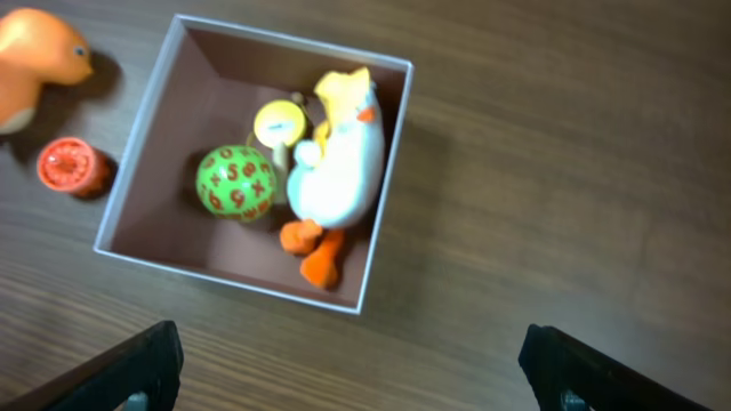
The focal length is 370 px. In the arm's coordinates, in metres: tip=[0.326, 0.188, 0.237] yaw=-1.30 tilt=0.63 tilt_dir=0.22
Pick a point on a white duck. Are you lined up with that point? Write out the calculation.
White duck: at (334, 183)
Where the gripper would land, going straight down: (352, 299)
Error right in the picture ≈ -0.015 m
Error up in the picture ≈ 0.087 m
Picture right, in the arm's axes = (cos(yaw), sin(yaw)) = (cos(-1.30), sin(-1.30)) = (0.267, -0.964)
Picture up, in the arm's axes = (-sin(yaw), cos(yaw)) = (0.964, 0.267)
Move = error right * picture right + error up * picture up = -0.015 * (0.267, -0.964) + 0.087 * (0.964, 0.267) = (0.080, 0.038) m
Goal = tip + move = (0.326, 0.188) + (0.080, 0.038) = (0.406, 0.226) m
Length of the move = sqrt(0.080^2 + 0.038^2) = 0.089 m
Lined up (within 0.02 m)? 0.089 >= 0.02, so no
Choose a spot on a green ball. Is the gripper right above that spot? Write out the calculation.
Green ball: at (237, 177)
Where the gripper would land, going straight down: (352, 299)
Error right in the picture ≈ -0.093 m
Error up in the picture ≈ 0.094 m
Picture right, in the arm's axes = (cos(yaw), sin(yaw)) = (cos(-1.30), sin(-1.30)) = (0.267, -0.964)
Picture up, in the arm's axes = (-sin(yaw), cos(yaw)) = (0.964, 0.267)
Move = error right * picture right + error up * picture up = -0.093 * (0.267, -0.964) + 0.094 * (0.964, 0.267) = (0.066, 0.115) m
Goal = tip + move = (0.326, 0.188) + (0.066, 0.115) = (0.392, 0.303) m
Length of the move = sqrt(0.066^2 + 0.115^2) = 0.133 m
Lined up (within 0.02 m)? 0.133 >= 0.02, so no
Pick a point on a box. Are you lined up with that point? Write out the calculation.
Box: at (232, 66)
Where the gripper would land, going straight down: (352, 299)
Error right in the picture ≈ -0.117 m
Error up in the picture ≈ 0.212 m
Picture right, in the arm's axes = (cos(yaw), sin(yaw)) = (cos(-1.30), sin(-1.30)) = (0.267, -0.964)
Picture up, in the arm's axes = (-sin(yaw), cos(yaw)) = (0.964, 0.267)
Move = error right * picture right + error up * picture up = -0.117 * (0.267, -0.964) + 0.212 * (0.964, 0.267) = (0.173, 0.169) m
Goal = tip + move = (0.326, 0.188) + (0.173, 0.169) = (0.499, 0.357) m
Length of the move = sqrt(0.173^2 + 0.169^2) = 0.242 m
Lined up (within 0.02 m)? 0.242 >= 0.02, so no
